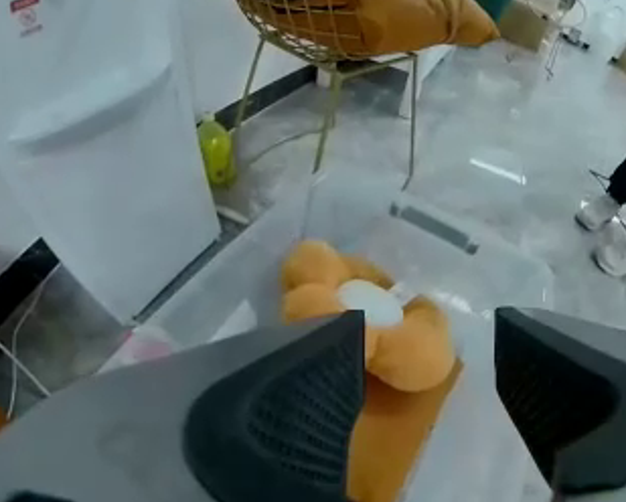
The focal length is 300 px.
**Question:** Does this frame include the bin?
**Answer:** Yes

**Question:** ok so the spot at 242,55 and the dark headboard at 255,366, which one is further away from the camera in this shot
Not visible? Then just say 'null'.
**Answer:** null

